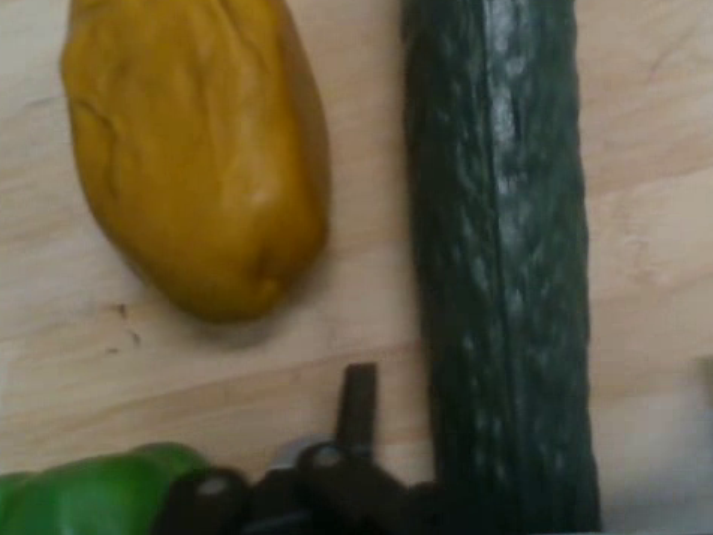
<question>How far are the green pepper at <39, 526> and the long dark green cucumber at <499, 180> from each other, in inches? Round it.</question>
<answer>approximately 5 inches</answer>
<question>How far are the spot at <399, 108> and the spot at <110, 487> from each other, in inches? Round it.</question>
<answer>approximately 4 inches</answer>
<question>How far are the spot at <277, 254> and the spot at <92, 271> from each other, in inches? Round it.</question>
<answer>approximately 3 inches</answer>
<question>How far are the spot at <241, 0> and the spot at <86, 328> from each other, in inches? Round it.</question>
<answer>approximately 4 inches</answer>
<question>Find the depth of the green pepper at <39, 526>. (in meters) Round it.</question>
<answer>approximately 0.18 meters</answer>
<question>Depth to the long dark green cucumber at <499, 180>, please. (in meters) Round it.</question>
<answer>approximately 0.19 meters</answer>
